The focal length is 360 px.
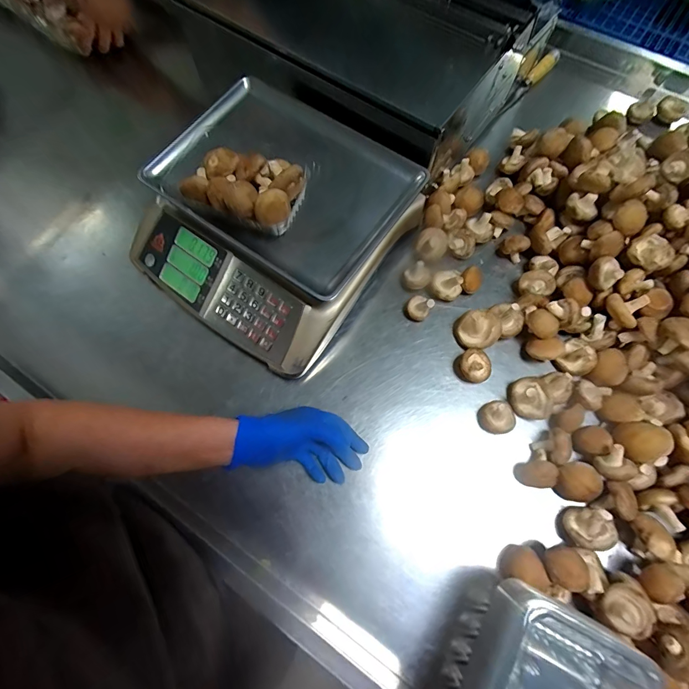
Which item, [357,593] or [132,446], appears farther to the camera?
[357,593]

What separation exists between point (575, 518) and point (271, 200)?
1.743 ft

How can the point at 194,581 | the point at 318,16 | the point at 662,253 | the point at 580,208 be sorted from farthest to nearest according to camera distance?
the point at 318,16 → the point at 580,208 → the point at 662,253 → the point at 194,581

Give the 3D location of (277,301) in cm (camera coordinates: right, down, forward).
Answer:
(-9.1, -5.9, 49.2)

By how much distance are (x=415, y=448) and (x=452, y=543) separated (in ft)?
0.406

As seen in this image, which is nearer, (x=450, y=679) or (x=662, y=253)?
(x=450, y=679)

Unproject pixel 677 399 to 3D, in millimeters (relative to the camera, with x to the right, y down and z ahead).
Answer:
(435, 71, 474)

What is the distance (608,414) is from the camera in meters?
0.493

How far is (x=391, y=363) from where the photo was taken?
534mm

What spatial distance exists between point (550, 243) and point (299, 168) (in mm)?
392

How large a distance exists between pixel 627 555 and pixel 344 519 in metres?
0.351

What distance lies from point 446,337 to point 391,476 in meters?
0.217

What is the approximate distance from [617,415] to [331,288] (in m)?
0.418

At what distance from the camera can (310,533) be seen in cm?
46.7

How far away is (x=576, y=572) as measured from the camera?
0.392m

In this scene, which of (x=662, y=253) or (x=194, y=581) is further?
(x=662, y=253)

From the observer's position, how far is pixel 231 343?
1.773 feet

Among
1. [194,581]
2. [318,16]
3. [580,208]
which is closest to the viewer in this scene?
[194,581]

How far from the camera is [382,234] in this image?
482 mm

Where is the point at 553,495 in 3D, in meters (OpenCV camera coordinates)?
(0.279, 0.202, 0.483)

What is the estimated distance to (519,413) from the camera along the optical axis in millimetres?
504

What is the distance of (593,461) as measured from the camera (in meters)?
0.455

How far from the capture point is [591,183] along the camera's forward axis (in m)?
0.540
